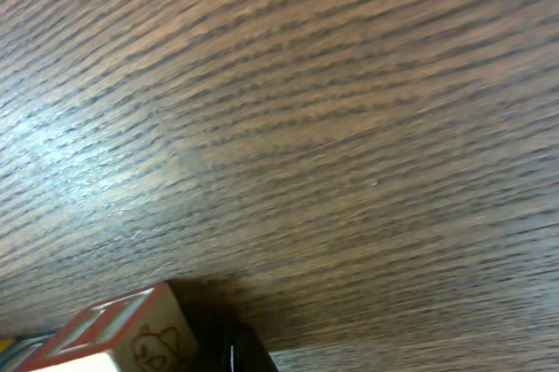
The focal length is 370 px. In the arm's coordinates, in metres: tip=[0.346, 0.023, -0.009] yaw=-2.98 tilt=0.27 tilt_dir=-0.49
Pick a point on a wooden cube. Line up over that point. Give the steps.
Wooden cube: at (109, 364)
Going straight down, the gripper lands at: (234, 329)
Gap right in the image ≈ -0.019 m
Gap up in the image ≈ 0.009 m, after correcting for the viewing angle (in raw pixels, the point is below the landing spot)
Image right, in the arm's axes = (cos(yaw), sin(yaw)) = (cos(-2.98), sin(-2.98)) = (-0.987, -0.161)
Image up, in the arm's axes = (-sin(yaw), cos(yaw)) = (0.161, -0.987)
Move = gap right × image right + gap up × image up = -0.019 × (-0.987, -0.161) + 0.009 × (0.161, -0.987) = (0.020, -0.006) m
Target = tip + move = (0.346, 0.023) + (0.020, -0.006) = (0.366, 0.017) m
Distance to move = √(0.020² + (-0.006)²) = 0.021 m
Already lined up (within 0.02 m)? 0.021 ≥ 0.02, so no
